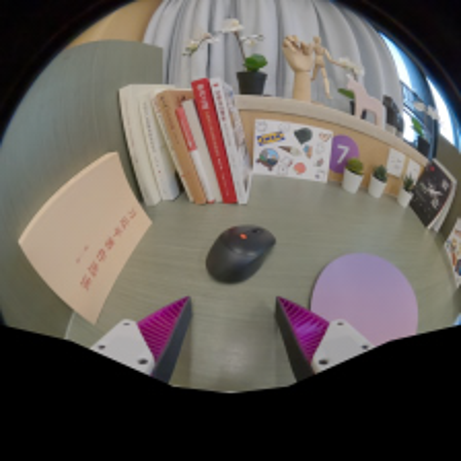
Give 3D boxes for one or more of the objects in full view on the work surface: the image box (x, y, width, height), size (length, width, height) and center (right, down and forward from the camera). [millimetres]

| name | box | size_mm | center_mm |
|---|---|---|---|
| black computer mouse | [206, 224, 70, 58] | [93, 58, 39] | [15, 31, 235] |

